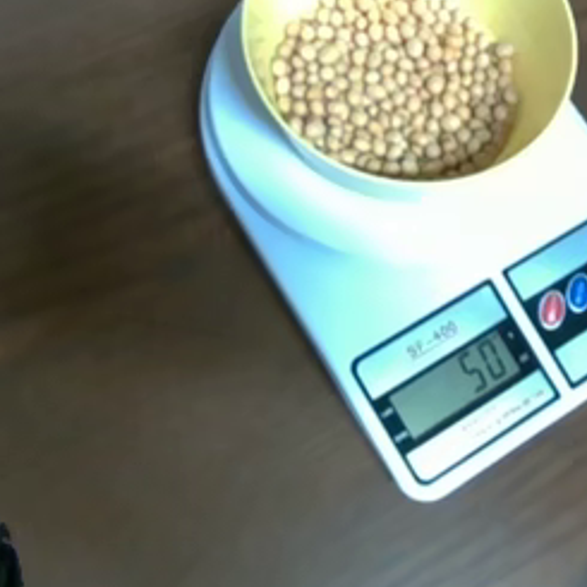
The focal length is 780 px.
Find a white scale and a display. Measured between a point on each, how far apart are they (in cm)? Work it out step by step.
White scale: at (487, 298), depth ≈ 31.3 cm
Display: at (470, 374), depth ≈ 30.6 cm
Offset across the image ≈ 3.1 cm
Depth offset = 31.3 - 30.6 = 0.7 cm
Total distance = √(offset across the image² + depth offset²) = √(3.1² + 0.7²) = 3.2 cm
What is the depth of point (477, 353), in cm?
30.8
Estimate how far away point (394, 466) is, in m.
0.29
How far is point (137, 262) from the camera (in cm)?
32.2
